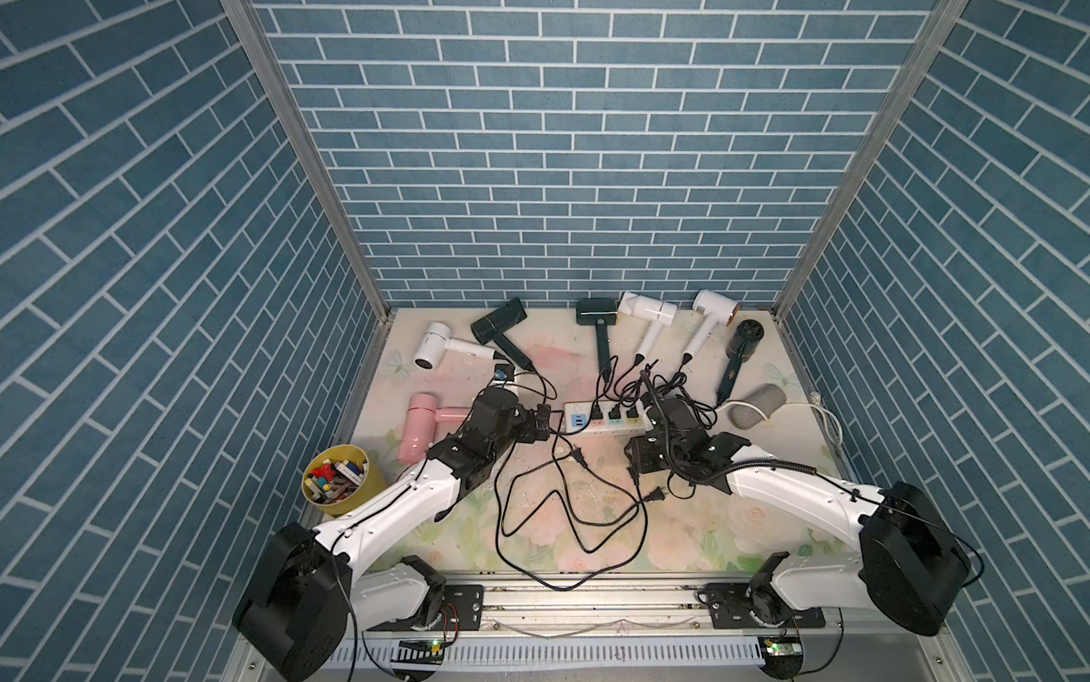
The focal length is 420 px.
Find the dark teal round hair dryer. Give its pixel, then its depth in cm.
(742, 346), 107.3 cm
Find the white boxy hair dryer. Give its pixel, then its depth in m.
(648, 339), 1.129 m
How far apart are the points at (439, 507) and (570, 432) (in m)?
0.422
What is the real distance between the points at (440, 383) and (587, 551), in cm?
54.7
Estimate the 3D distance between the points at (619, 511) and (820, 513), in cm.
44.7
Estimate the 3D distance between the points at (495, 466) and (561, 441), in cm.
15.8
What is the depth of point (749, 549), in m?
0.829
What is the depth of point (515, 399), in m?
0.662
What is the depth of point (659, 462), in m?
0.747
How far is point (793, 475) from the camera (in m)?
0.534
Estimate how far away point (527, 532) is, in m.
0.841
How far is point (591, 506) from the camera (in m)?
0.873
